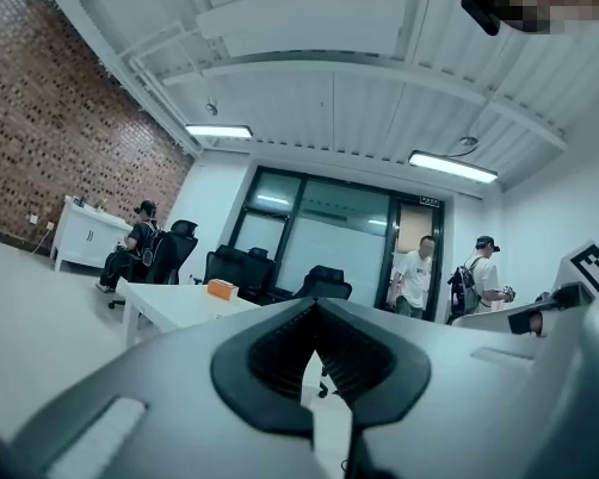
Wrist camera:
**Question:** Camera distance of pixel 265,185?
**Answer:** 3.164 m.

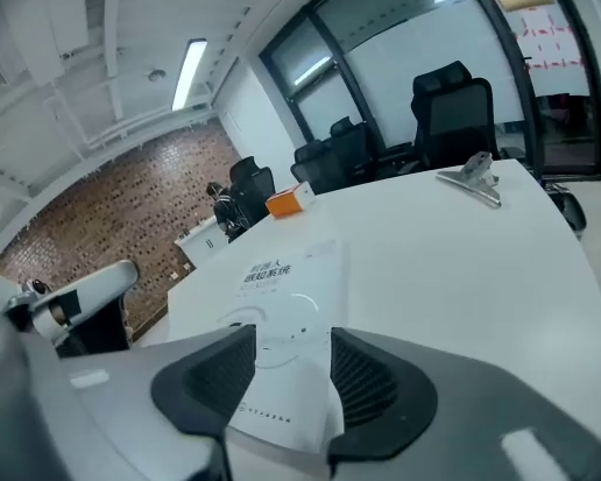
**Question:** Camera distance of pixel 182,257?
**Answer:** 2.378 m.

